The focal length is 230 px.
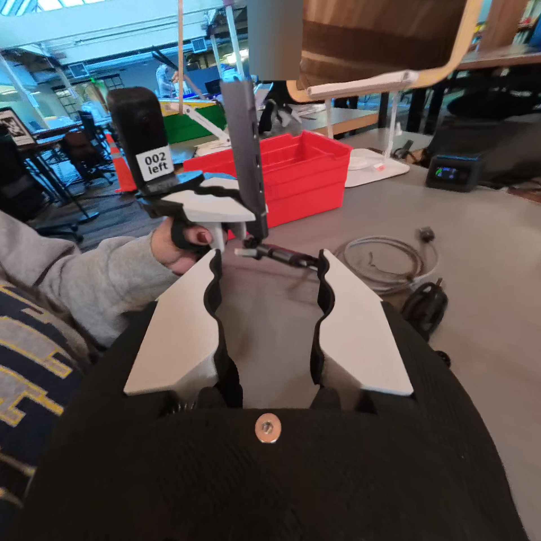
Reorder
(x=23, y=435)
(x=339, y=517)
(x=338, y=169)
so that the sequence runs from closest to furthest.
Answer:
(x=339, y=517), (x=23, y=435), (x=338, y=169)

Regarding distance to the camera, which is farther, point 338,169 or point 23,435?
point 338,169

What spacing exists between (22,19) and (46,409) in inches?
306.19

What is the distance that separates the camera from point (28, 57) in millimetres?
4754

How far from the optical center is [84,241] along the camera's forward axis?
2.282 meters

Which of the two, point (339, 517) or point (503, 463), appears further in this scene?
point (503, 463)

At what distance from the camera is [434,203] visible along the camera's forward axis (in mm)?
384

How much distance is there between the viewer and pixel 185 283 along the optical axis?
0.103 m

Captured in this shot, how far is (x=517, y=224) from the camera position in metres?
0.310

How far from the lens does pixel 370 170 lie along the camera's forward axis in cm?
52.1

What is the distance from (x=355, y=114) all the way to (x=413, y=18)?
1.470 feet

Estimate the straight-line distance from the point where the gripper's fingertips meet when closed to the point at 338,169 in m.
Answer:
0.286

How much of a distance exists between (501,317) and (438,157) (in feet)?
1.012

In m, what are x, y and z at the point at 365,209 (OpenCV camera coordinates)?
(0.170, -0.110, 0.408)

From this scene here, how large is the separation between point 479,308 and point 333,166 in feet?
0.879

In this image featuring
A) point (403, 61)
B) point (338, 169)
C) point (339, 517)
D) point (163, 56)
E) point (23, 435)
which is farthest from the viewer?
point (163, 56)

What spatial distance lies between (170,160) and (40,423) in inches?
10.78

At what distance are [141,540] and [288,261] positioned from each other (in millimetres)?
141

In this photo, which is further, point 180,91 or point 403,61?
point 180,91

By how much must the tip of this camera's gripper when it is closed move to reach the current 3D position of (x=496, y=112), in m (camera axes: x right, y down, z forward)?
(1.745, -1.210, 1.599)

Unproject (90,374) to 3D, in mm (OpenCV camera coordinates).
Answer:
(-52, 30, 65)

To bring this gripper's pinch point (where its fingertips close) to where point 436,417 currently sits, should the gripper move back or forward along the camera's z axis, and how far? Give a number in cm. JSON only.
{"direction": "back", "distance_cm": 9.8}

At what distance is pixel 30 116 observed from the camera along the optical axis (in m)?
4.677

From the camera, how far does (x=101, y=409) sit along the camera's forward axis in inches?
2.26

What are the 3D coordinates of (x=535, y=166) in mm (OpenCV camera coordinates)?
(465, -181, 398)

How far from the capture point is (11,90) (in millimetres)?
4759

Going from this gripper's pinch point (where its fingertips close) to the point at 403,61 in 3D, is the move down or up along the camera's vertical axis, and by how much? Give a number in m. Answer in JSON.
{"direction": "up", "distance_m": 0.355}
